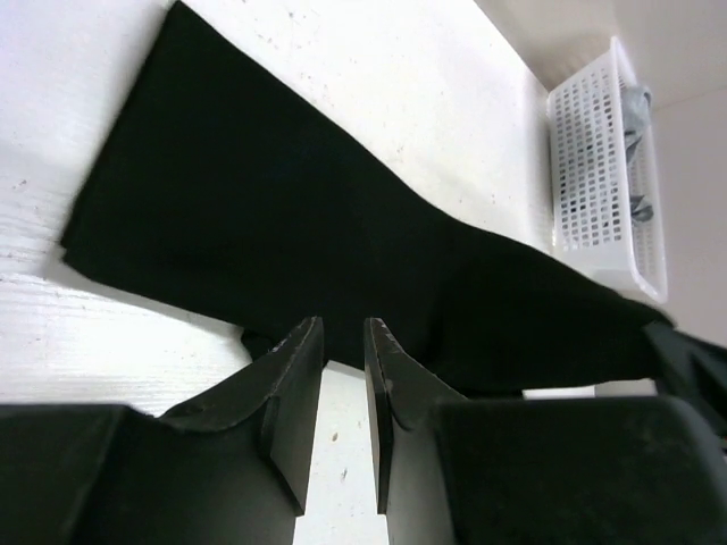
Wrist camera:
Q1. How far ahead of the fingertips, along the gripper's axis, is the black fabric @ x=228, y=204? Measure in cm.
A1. 11.0

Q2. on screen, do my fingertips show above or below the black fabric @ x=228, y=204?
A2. below

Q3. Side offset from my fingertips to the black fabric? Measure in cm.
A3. left: 6.7

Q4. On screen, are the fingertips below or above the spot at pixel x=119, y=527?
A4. above

